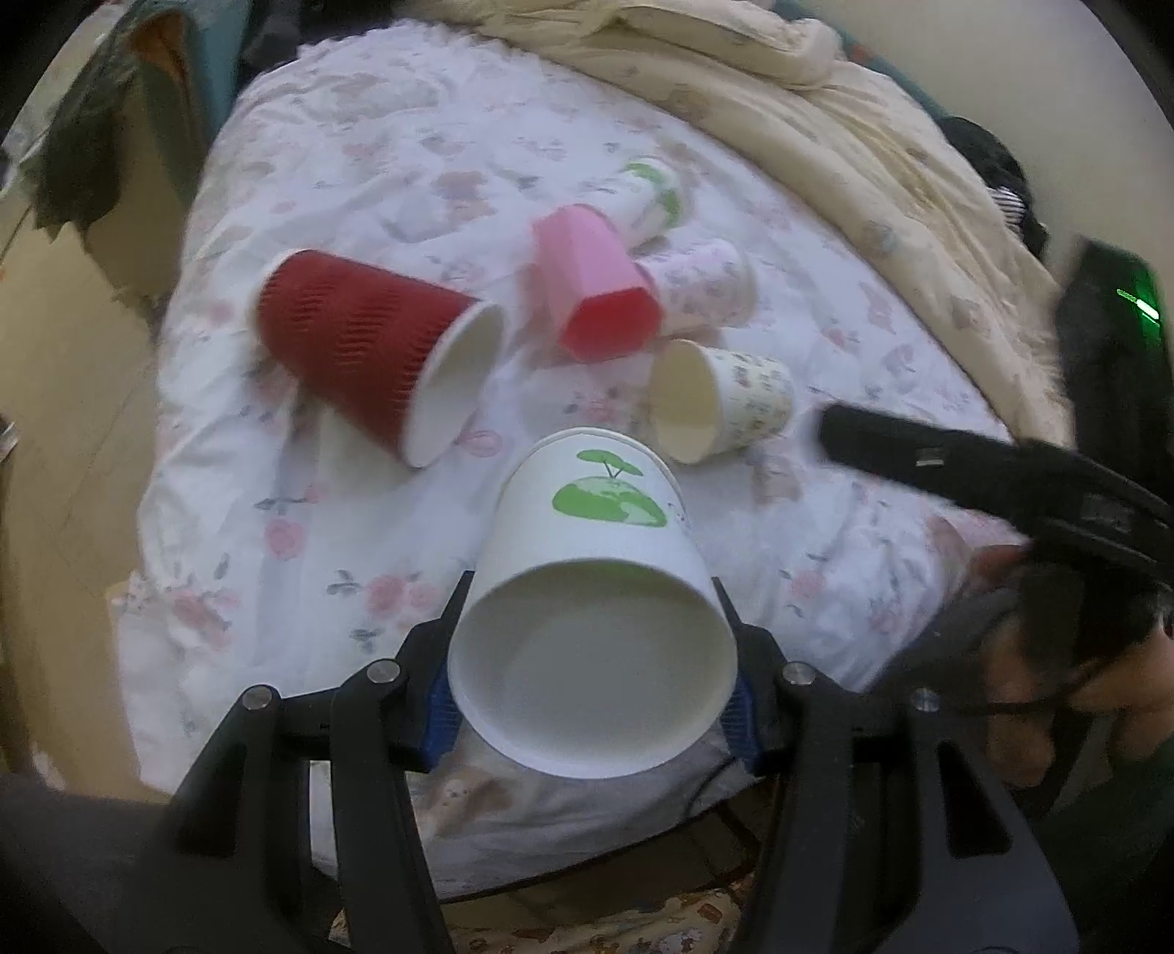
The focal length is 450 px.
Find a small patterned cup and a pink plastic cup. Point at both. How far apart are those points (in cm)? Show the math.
Small patterned cup: pixel (723, 401), depth ~ 22.1 cm
Pink plastic cup: pixel (595, 287), depth ~ 22.8 cm
Gap across the image ~ 9.0 cm
Depth gap = 22.8 - 22.1 = 0.7 cm
Total distance = sqrt(gap across the image**2 + depth gap**2) = sqrt(9.0**2 + 0.7**2) = 9.0 cm
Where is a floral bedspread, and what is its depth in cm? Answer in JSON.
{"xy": [353, 184], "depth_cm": 27.1}
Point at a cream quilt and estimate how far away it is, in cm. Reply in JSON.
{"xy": [808, 133], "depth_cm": 40.7}
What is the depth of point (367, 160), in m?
0.287
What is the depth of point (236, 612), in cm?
14.8
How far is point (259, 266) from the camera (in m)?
0.204
